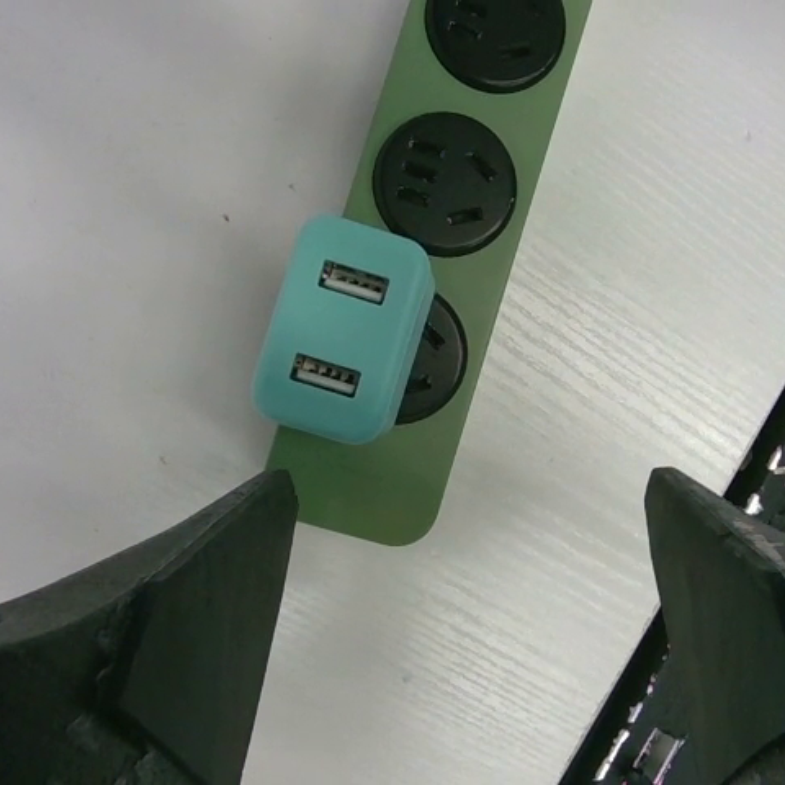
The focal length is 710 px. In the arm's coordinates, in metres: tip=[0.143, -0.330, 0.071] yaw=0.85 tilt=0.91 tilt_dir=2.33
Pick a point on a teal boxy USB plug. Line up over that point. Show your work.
Teal boxy USB plug: at (354, 298)
Going straight down, the gripper lands at: (455, 470)
Error right in the image ≈ -0.022 m
Error up in the image ≈ 0.036 m
Image right, in the arm's axes = (cos(yaw), sin(yaw)) = (cos(0.85), sin(0.85)) = (0.660, 0.751)
Image up, in the arm's axes = (-sin(yaw), cos(yaw)) = (-0.751, 0.660)
Move = error right · image right + error up · image up = -0.022 · (0.660, 0.751) + 0.036 · (-0.751, 0.660) = (-0.042, 0.007) m
Goal = tip + move = (0.143, -0.330) + (-0.042, 0.007) = (0.101, -0.323) m
Length of the move = √((-0.042)² + 0.007²) = 0.043 m
Lined up to begin with (within 0.02 m)? 0.043 ≥ 0.02, so no
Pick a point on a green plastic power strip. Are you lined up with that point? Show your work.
Green plastic power strip: at (368, 486)
Going straight down, the gripper lands at: (455, 470)
Error right in the image ≈ -0.021 m
Error up in the image ≈ -0.003 m
Image right, in the arm's axes = (cos(yaw), sin(yaw)) = (cos(0.85), sin(0.85)) = (0.660, 0.751)
Image up, in the arm's axes = (-sin(yaw), cos(yaw)) = (-0.751, 0.660)
Move = error right · image right + error up · image up = -0.021 · (0.660, 0.751) + (-0.003) · (-0.751, 0.660) = (-0.012, -0.018) m
Goal = tip + move = (0.143, -0.330) + (-0.012, -0.018) = (0.131, -0.348) m
Length of the move = √((-0.012)² + (-0.018)²) = 0.022 m
Lined up (within 0.02 m)? 0.022 ≥ 0.02, so no
